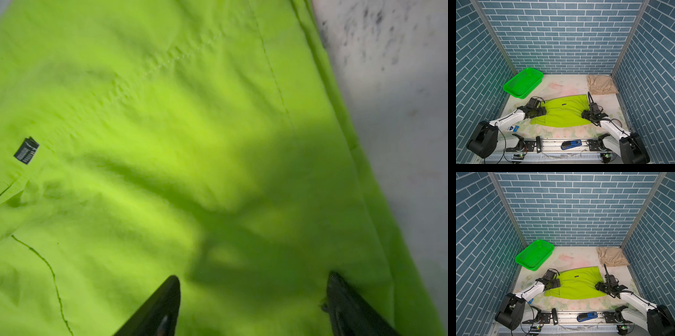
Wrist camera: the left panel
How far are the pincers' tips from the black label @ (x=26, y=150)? ~17.3 cm
